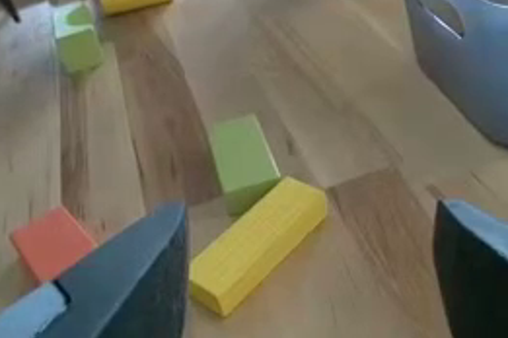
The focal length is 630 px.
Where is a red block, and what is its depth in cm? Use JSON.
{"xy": [55, 241], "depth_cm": 29.8}
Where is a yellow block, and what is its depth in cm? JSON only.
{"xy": [267, 234], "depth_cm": 28.0}
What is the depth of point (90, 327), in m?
0.063
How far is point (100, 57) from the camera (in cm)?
48.0
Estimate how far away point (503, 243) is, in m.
0.087
